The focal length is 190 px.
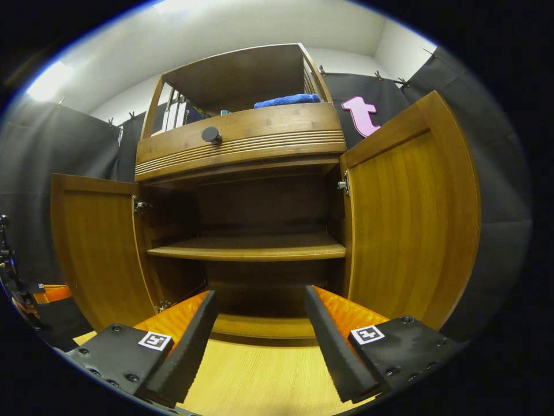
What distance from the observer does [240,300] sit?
60.4cm

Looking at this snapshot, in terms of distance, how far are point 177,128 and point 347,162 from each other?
0.406 metres

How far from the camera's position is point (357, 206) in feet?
0.985

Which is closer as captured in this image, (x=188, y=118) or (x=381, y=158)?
(x=381, y=158)

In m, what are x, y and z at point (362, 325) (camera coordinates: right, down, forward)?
(0.052, 0.075, 0.077)

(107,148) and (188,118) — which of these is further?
(107,148)

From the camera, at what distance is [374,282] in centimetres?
22.8

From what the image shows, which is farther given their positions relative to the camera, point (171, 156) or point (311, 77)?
point (311, 77)

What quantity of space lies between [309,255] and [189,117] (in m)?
0.588

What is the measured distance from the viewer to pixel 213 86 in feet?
2.117

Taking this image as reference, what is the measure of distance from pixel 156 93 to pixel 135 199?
47.2cm

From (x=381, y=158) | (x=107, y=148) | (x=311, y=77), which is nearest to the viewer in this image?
(x=381, y=158)

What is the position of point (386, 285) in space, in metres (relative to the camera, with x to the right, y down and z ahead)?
(0.149, 0.112, 0.191)

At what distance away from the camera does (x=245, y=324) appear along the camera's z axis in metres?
0.445

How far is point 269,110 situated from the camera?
359mm

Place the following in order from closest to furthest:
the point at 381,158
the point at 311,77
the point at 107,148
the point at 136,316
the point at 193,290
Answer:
the point at 381,158
the point at 136,316
the point at 311,77
the point at 193,290
the point at 107,148

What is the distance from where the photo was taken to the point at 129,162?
2.508 feet

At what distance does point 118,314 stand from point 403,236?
22.47 inches

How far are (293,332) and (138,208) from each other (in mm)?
573

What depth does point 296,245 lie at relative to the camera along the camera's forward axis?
1.532 feet

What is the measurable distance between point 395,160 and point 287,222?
591 mm

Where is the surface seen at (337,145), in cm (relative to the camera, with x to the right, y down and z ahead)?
(12.6, -14.2, 34.1)

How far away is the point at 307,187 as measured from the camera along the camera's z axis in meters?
0.734
